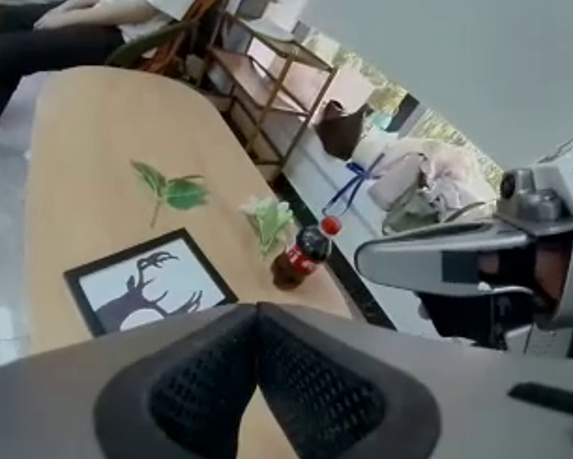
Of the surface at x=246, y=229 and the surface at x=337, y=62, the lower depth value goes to the surface at x=246, y=229.
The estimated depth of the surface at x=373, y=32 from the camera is 115.5 cm.
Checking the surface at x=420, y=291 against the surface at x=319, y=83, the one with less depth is the surface at x=420, y=291.
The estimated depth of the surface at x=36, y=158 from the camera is 38.6 cm.
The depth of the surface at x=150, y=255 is 41.1 cm.
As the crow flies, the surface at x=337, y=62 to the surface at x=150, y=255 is 158.4 cm.
